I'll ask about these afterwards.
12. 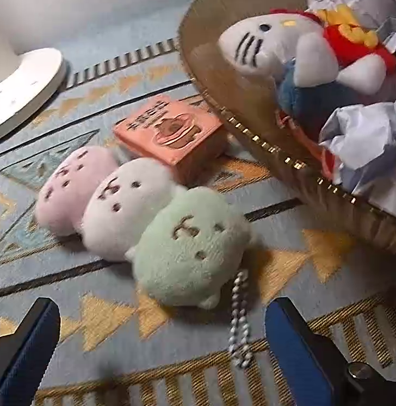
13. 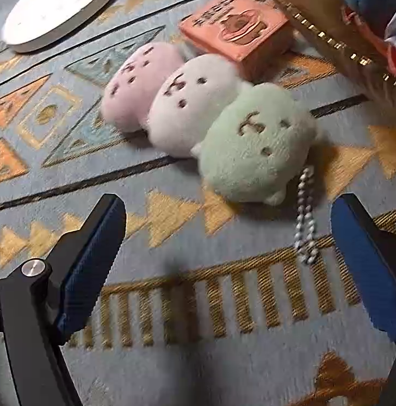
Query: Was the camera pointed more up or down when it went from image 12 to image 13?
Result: Down
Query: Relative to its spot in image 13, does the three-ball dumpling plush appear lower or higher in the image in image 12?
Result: Lower
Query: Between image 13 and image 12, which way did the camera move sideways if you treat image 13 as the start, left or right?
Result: Right
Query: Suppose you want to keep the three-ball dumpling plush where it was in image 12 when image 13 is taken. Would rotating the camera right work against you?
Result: No
